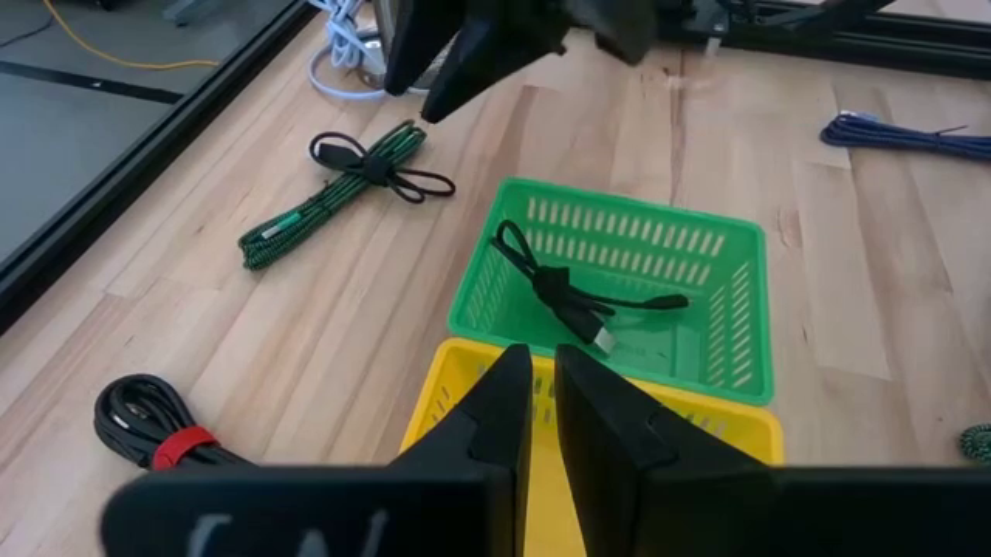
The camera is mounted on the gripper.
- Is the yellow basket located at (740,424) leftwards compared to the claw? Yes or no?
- no
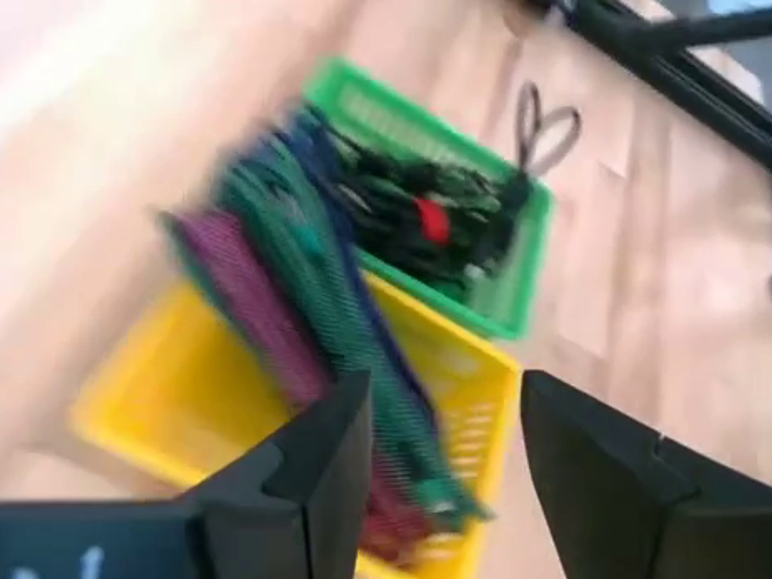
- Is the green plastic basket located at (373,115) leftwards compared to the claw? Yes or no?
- yes
